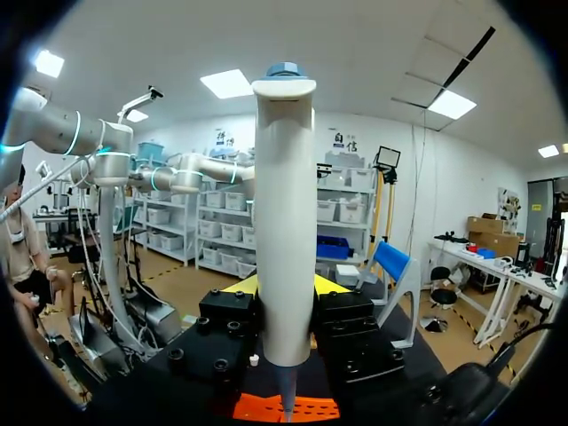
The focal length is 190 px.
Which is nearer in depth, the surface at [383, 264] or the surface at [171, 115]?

The surface at [383, 264]

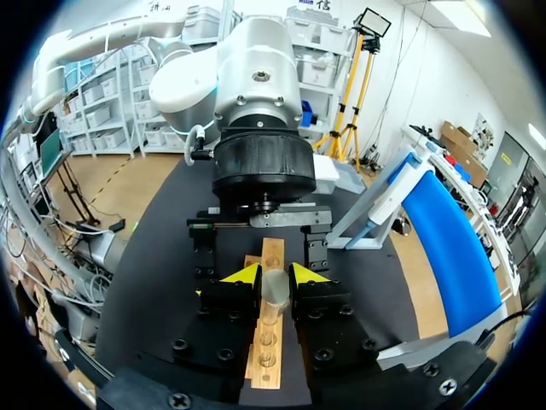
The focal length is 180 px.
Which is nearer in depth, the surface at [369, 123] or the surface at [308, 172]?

The surface at [308, 172]

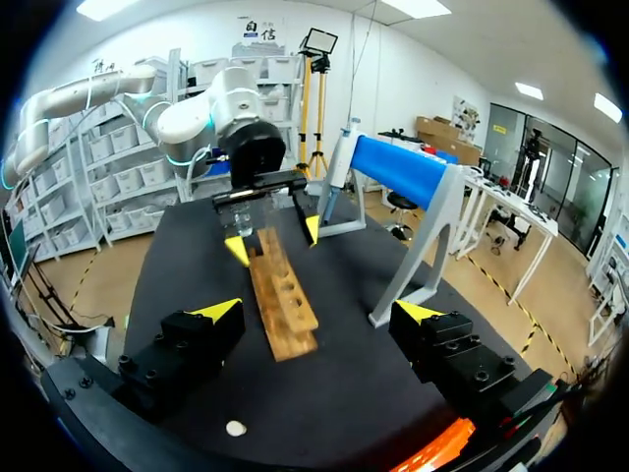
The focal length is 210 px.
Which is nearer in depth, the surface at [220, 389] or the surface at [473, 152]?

The surface at [220, 389]

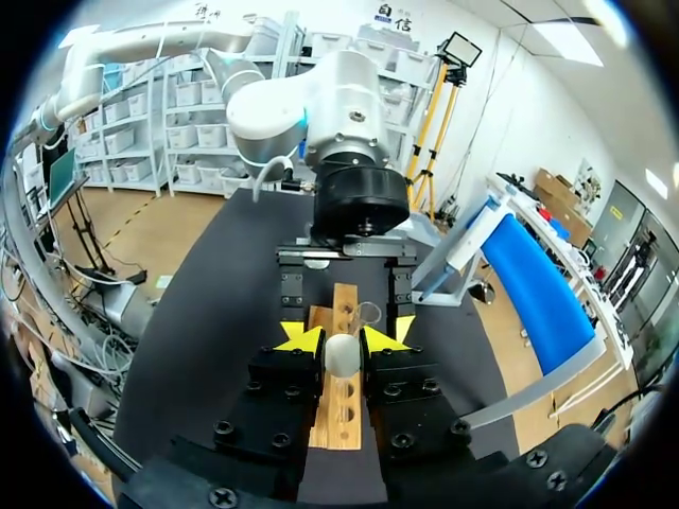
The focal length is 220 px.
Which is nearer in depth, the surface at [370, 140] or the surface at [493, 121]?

The surface at [370, 140]

